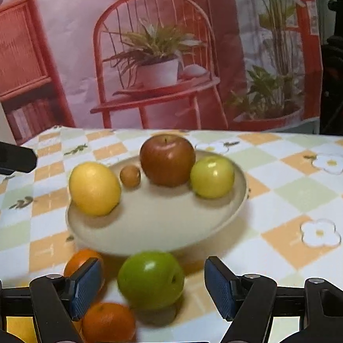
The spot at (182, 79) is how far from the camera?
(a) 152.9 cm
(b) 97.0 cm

b

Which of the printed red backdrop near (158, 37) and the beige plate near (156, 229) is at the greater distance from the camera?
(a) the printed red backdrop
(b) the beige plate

a

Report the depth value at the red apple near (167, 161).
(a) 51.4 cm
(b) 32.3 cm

b

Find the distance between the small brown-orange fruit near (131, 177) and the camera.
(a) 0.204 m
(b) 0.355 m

b

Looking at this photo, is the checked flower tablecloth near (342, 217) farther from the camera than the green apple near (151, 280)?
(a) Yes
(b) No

a

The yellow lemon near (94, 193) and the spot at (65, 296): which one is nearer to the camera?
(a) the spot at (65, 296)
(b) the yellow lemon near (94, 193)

a

